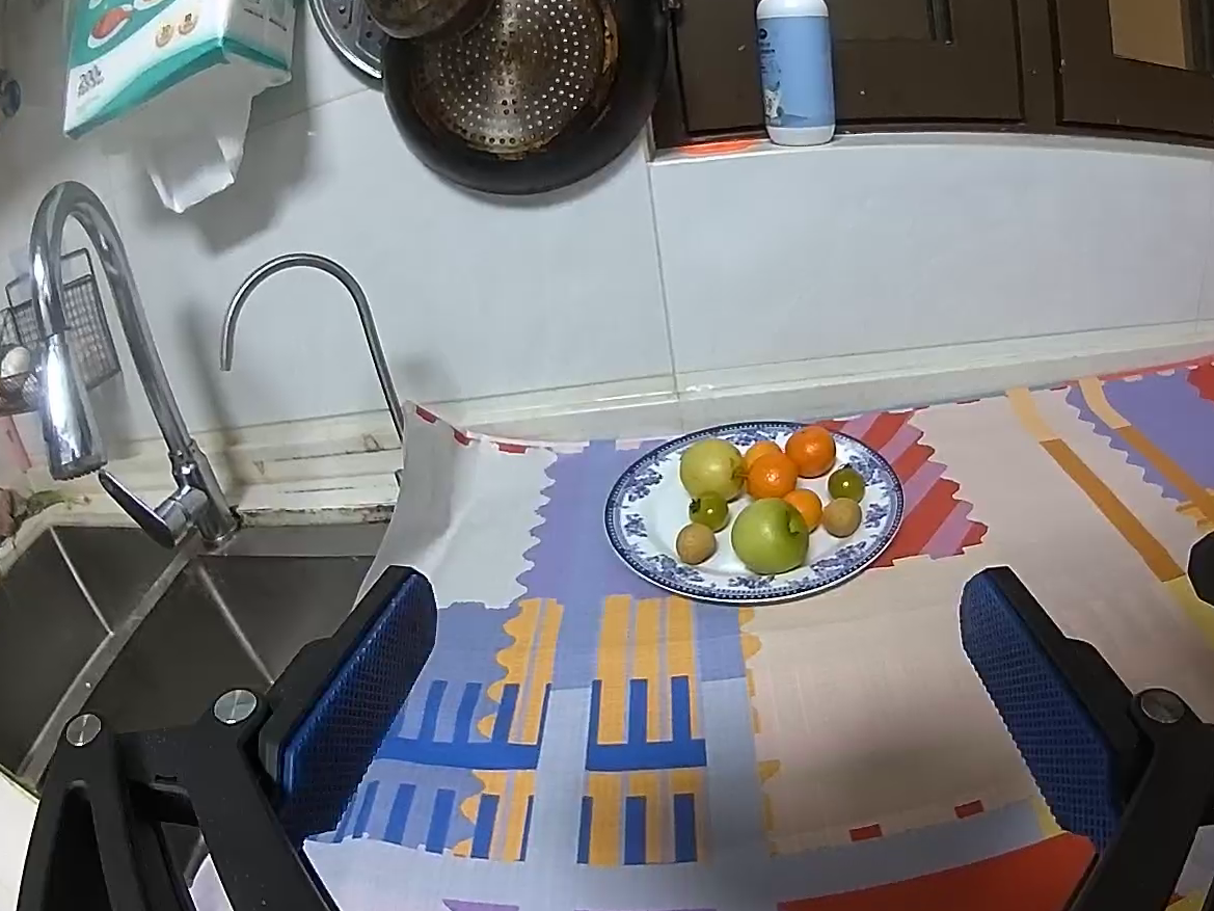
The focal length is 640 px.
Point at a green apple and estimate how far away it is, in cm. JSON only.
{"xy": [771, 535], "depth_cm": 38.2}
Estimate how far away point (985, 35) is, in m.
0.501
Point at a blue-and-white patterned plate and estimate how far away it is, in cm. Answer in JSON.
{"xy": [650, 502], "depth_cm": 48.5}
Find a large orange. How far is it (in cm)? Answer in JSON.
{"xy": [811, 451], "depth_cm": 48.7}
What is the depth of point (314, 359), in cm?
54.3
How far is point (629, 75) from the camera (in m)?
0.426
